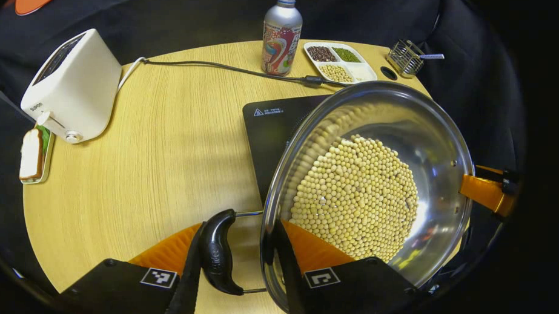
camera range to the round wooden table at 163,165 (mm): 201
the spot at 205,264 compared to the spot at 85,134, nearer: spot at 205,264
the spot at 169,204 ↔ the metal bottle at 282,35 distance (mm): 269
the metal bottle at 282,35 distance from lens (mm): 198
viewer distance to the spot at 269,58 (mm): 244
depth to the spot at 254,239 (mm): 191
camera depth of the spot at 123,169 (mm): 188
